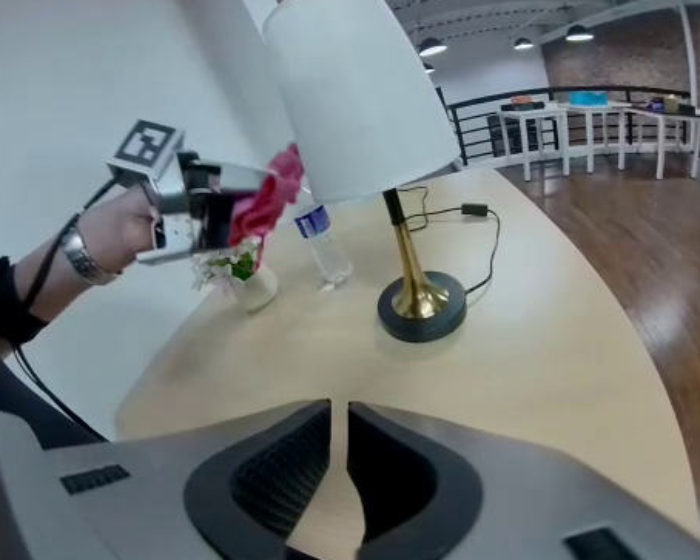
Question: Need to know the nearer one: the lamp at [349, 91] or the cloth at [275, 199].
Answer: The nearer one is the lamp.

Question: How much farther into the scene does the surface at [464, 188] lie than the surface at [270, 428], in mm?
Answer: Depth difference is 581 mm.

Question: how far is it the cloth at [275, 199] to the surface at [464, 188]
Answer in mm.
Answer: 634 mm or so.

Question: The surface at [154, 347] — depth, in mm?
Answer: 548 mm, roughly.

